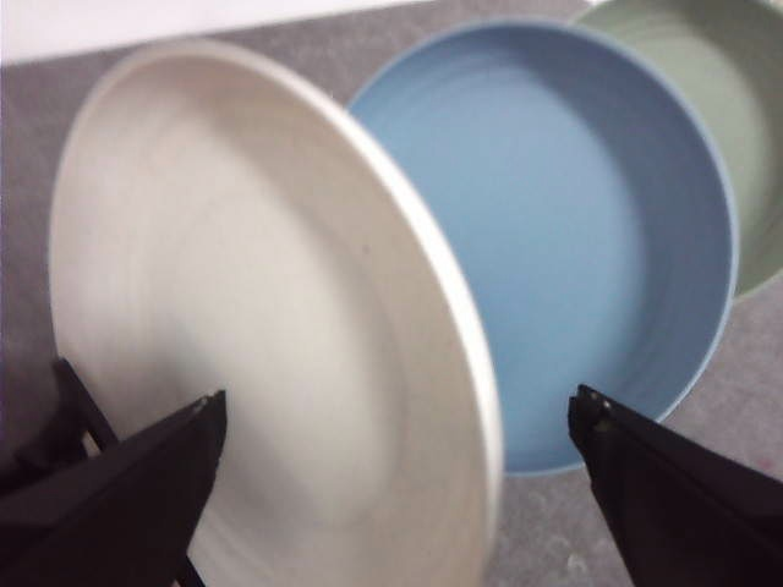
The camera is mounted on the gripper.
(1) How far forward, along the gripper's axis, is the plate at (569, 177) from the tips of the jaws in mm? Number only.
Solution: 137
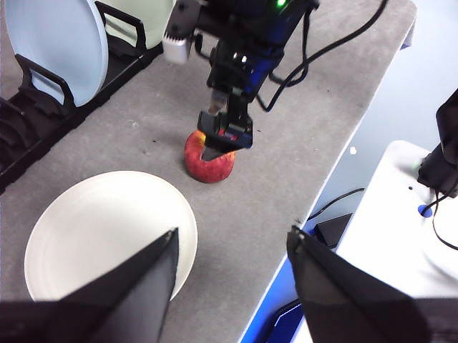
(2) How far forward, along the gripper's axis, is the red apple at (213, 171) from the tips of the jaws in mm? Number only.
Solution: 294
